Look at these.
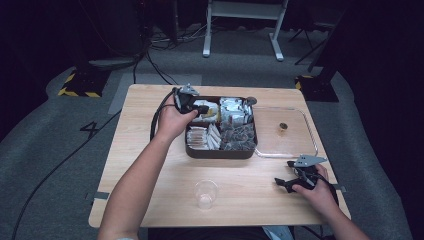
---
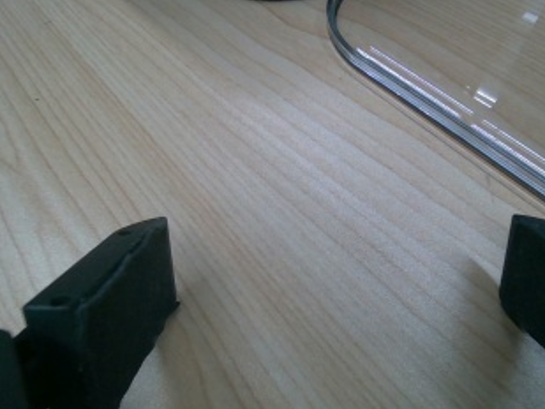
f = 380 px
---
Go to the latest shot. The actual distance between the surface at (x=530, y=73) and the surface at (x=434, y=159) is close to 2.2 in.
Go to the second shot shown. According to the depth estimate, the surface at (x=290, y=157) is 4.6 in from the camera.
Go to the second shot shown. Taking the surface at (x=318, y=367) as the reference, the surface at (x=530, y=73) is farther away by 1.6 in.
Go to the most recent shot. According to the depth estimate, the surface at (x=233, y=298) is 3.9 in from the camera.
